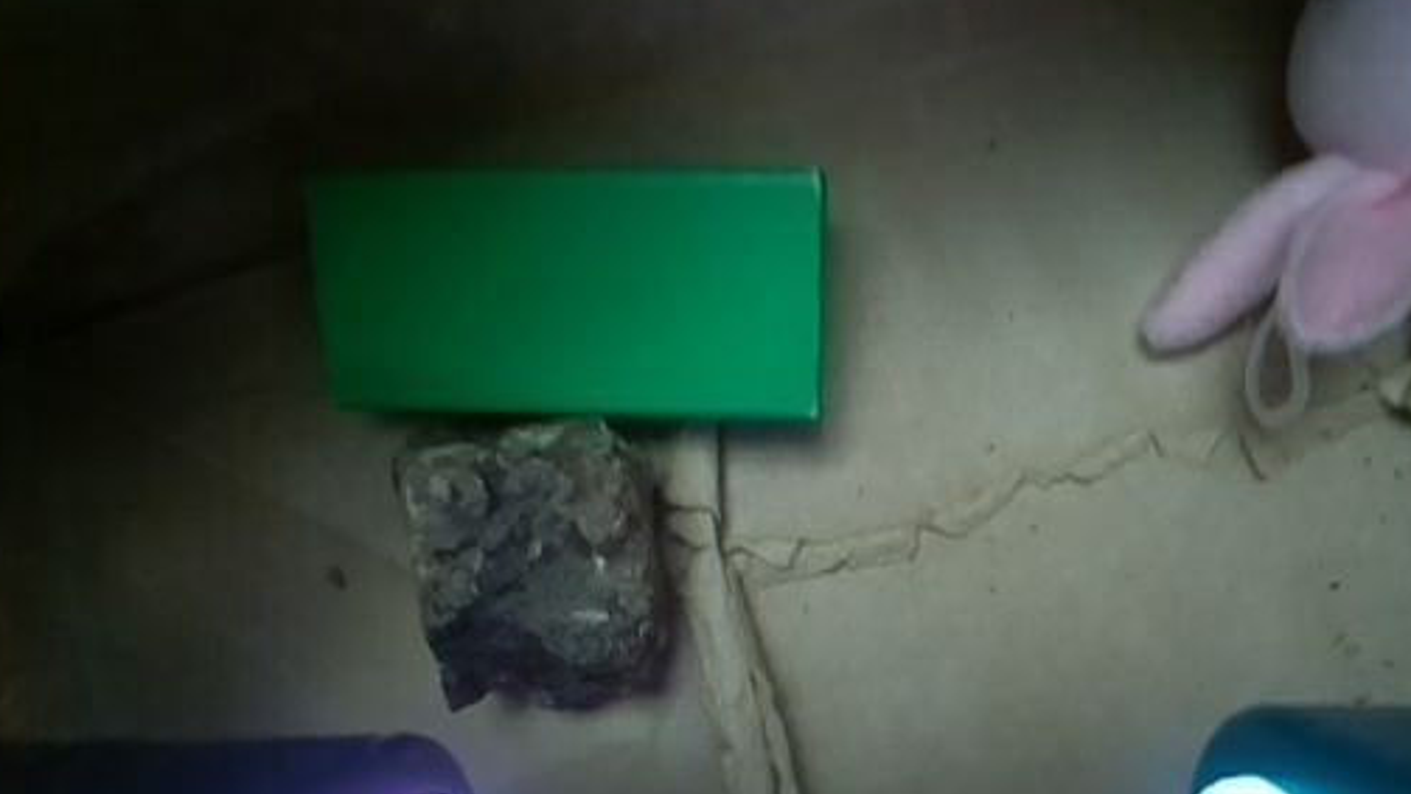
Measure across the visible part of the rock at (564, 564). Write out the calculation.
Physical size ≈ 3.3 cm
Endpoints: (418, 592), (658, 547)
Apparent size = √((658 - 418)² + (592 - 547)²) = 244 px
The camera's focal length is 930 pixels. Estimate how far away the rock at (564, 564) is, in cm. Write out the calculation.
Distance from the camera = focal length · physical size / apparent size = 930 · 3.3 / 244 = 12.6 cm
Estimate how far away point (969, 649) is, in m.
0.142
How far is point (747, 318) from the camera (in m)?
0.134
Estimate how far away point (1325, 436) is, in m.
0.140
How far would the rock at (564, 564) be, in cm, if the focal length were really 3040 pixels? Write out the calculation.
Distance from the camera = focal length · physical size / apparent size = 3040 · 3.3 / 244 = 41.1 cm
